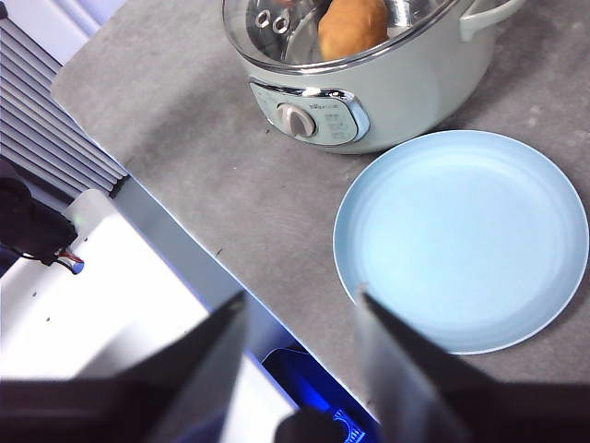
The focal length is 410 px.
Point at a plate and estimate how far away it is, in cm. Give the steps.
Pixel: (461, 235)
Opposite edges: (358, 176), (573, 295)
Size in pixels = sqrt((573 - 358)**2 + (295 - 176)**2) = 246 px
Real size ~ 19.8 cm
Distance = focal length * real size / size in pixels = 410 * 19.8 / 246 = 33.0 cm
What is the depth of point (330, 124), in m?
0.367
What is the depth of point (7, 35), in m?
1.314
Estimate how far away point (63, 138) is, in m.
1.514
